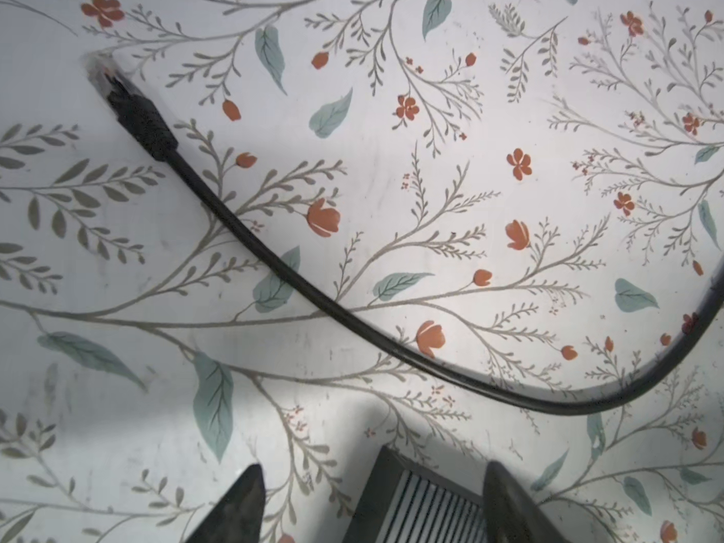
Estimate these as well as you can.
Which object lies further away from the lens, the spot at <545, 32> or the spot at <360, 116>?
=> the spot at <545, 32>
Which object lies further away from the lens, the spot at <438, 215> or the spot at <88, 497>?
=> the spot at <438, 215>
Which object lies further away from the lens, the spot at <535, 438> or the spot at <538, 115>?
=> the spot at <538, 115>
